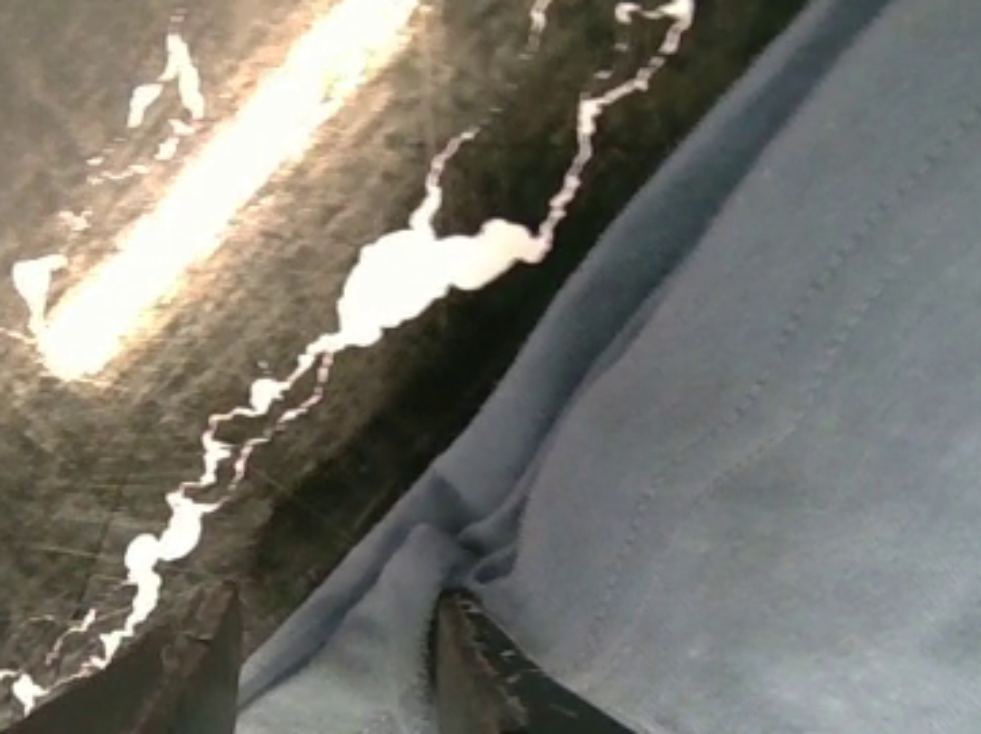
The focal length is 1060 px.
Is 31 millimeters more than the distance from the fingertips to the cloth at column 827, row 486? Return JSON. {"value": false}
